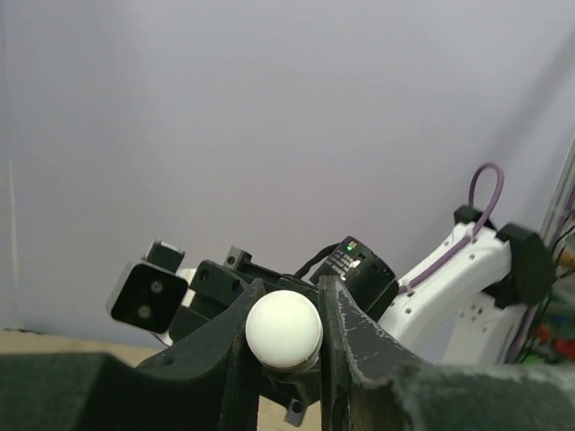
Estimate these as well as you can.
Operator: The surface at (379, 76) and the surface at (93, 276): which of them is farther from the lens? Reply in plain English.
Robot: It's the surface at (93, 276).
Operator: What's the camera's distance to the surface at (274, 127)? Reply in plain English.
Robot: 27.9 inches or so.
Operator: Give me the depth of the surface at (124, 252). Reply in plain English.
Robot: Around 31.3 inches.
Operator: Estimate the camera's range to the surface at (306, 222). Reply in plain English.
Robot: That's 29.9 inches.
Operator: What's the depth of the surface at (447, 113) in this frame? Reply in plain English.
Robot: It's about 27.0 inches away.
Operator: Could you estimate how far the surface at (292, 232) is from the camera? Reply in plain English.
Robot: I'd say 30.2 inches.
